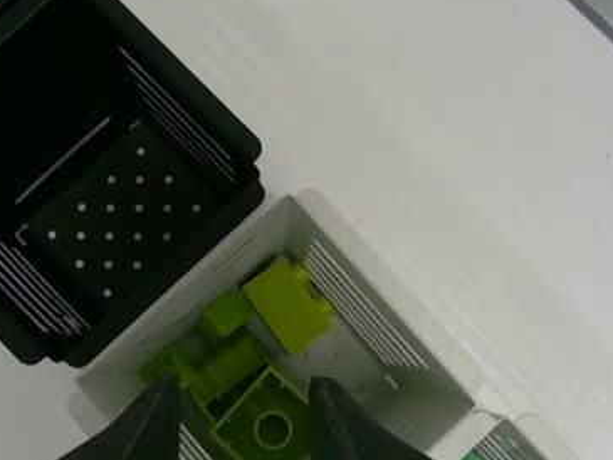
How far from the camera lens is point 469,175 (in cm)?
29.1

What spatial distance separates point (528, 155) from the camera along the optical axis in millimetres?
294

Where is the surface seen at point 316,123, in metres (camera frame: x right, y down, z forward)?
(0.004, -0.045, 0.290)

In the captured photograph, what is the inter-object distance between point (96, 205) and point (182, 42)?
0.080m

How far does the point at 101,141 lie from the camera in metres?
0.273

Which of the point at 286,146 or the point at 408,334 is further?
the point at 286,146

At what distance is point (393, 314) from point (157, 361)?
4.03 inches

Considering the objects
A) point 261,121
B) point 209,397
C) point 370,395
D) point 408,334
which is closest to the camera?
point 408,334

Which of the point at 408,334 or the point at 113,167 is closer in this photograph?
the point at 408,334

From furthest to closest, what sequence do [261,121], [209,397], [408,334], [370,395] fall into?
[261,121], [370,395], [209,397], [408,334]

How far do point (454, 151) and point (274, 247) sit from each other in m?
0.102

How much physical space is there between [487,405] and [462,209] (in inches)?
5.15

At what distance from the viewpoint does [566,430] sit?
274 mm

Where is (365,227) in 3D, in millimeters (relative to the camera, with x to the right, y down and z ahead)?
(24, -1, 283)

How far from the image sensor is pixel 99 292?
0.270 m

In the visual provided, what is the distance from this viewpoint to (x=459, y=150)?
0.959 feet

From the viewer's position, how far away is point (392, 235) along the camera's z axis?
0.930 feet

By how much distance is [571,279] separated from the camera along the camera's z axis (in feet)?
0.936

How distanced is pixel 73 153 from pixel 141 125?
0.034 meters

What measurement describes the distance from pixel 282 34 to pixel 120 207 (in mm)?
103

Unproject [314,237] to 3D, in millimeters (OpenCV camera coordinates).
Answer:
(2, 2, 190)

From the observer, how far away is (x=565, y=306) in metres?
0.283

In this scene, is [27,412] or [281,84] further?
[281,84]
